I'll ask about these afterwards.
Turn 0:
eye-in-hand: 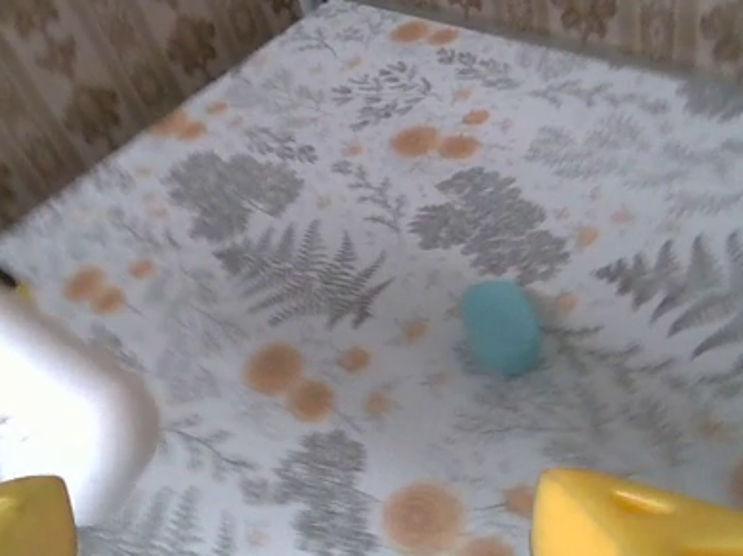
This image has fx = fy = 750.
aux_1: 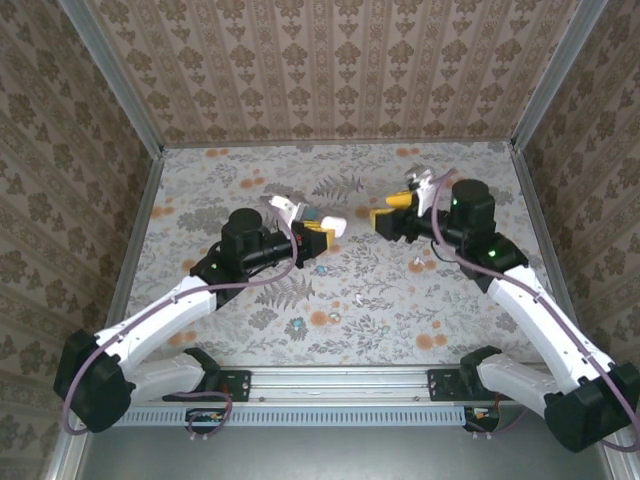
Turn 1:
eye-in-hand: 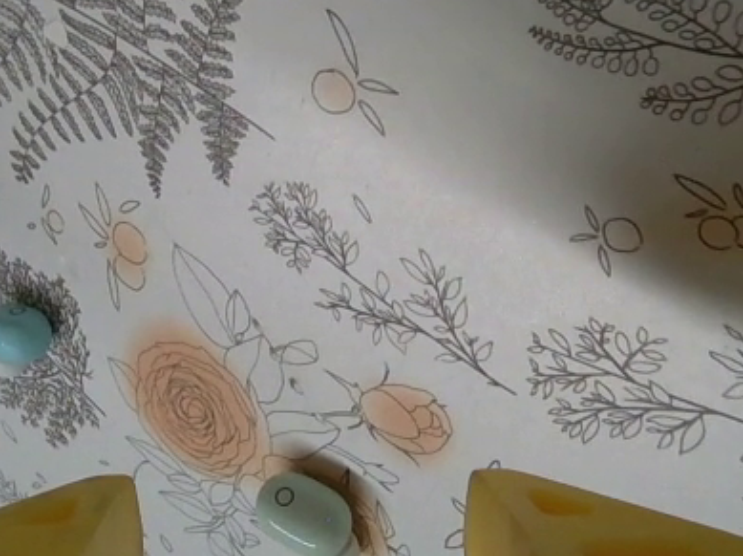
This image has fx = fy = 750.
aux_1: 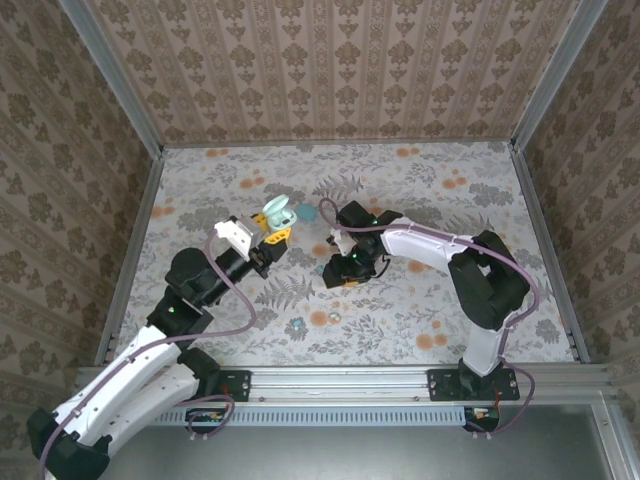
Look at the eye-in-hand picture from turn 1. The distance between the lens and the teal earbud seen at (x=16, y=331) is 7.5 inches.
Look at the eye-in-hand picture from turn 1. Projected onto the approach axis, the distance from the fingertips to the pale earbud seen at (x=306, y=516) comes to 1.8 inches.
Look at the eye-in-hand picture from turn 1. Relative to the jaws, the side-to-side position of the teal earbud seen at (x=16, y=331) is 2.8 inches left.
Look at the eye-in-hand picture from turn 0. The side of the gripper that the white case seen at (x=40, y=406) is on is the left.
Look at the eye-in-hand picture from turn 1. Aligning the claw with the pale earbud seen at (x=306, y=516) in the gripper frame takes 0.1 inches right and 2.0 inches down.
